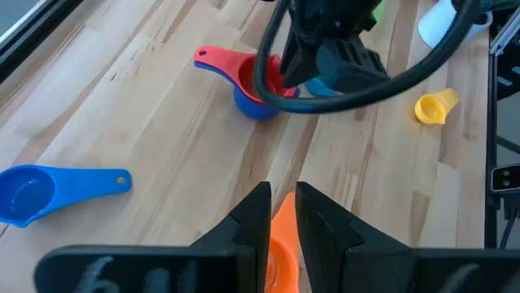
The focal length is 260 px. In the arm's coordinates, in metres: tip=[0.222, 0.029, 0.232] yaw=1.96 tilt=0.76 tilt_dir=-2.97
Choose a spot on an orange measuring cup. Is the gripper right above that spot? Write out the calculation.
Orange measuring cup: at (282, 275)
Spot straight below the gripper: (231, 237)
Offset right in the picture ≈ 0.059 m
Offset up in the picture ≈ -0.044 m
Picture right, in the arm's axes = (cos(yaw), sin(yaw)) = (cos(1.96), sin(1.96)) = (-0.379, 0.925)
Picture up, in the arm's axes = (-sin(yaw), cos(yaw)) = (-0.925, -0.379)
Move = offset right · picture right + offset up · picture up = 0.059 · (-0.379, 0.925) + (-0.044) · (-0.925, -0.379) = (0.018, 0.071) m
Goal = tip + move = (0.222, 0.029) + (0.018, 0.071) = (0.240, 0.100) m
Length of the move = √(0.018² + 0.071²) = 0.073 m
Lined up (within 0.02 m)? 0.073 ≥ 0.02, so no
